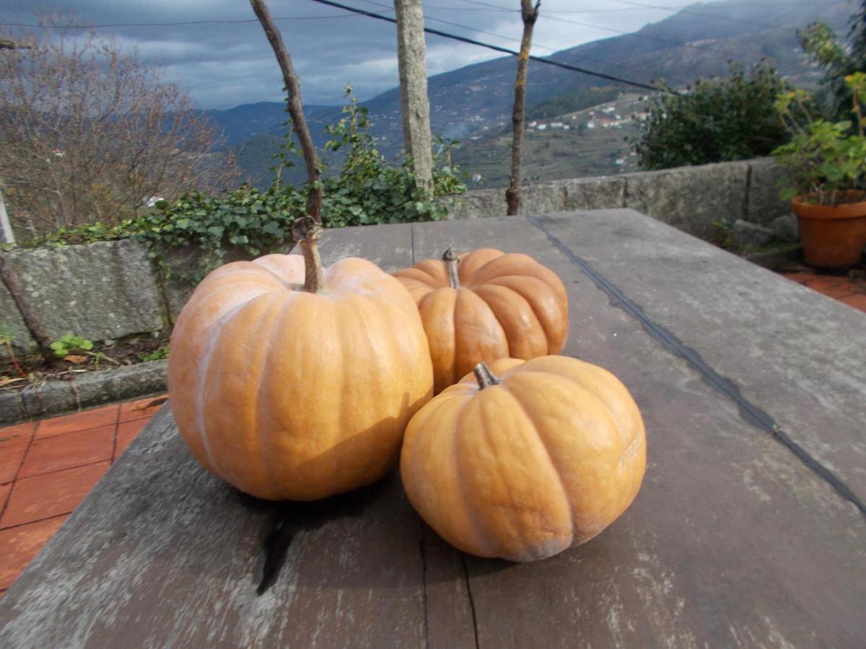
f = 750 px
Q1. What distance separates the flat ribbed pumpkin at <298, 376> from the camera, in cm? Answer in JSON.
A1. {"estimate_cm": 79.3}

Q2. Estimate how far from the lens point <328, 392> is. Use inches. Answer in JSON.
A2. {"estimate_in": 31.4}

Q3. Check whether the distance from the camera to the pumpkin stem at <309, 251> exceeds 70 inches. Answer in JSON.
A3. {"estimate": false}

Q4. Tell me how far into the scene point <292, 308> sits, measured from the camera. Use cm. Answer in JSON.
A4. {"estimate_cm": 81.0}

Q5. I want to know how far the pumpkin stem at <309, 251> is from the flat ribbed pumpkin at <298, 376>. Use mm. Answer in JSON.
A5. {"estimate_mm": 140}

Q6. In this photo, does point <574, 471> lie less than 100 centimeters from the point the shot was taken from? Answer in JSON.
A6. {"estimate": true}

